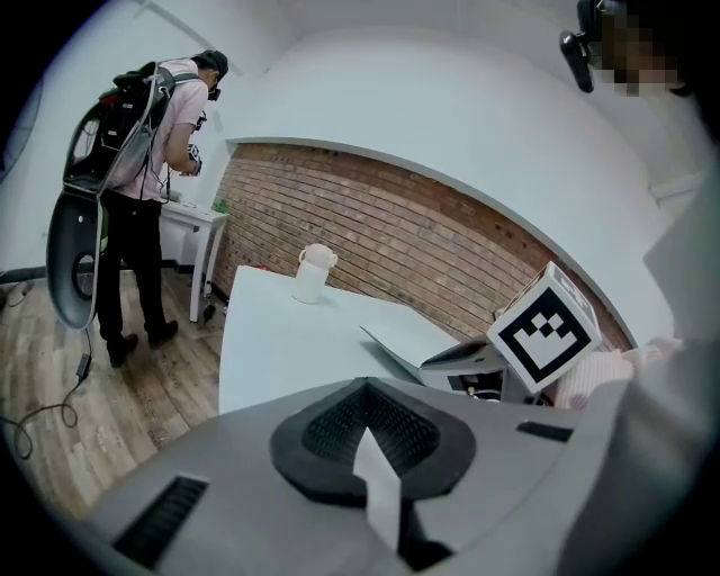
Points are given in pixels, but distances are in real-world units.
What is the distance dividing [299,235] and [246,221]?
584 millimetres

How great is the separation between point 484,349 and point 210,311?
1.722 meters

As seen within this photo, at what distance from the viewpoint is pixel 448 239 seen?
2.735 feet

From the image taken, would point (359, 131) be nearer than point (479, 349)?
No

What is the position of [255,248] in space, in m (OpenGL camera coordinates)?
(-0.821, 0.317, -1.173)

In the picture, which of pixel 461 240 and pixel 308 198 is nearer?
pixel 461 240

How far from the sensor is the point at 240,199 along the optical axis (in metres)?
1.198

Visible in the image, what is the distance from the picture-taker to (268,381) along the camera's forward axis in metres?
0.164

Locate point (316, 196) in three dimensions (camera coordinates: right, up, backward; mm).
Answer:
(-295, 605, -1008)

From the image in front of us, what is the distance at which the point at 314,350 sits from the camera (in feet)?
0.838

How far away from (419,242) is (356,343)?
0.731 metres

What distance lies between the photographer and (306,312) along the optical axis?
35.5 centimetres

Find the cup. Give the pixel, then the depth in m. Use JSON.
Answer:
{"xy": [313, 273], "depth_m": 0.365}

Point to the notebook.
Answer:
[411, 336]

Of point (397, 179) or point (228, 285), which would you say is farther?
point (228, 285)

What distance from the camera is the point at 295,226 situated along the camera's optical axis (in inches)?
41.97

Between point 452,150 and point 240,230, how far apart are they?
1595 mm

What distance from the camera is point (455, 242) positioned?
826 mm

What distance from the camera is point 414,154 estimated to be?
0.704 m
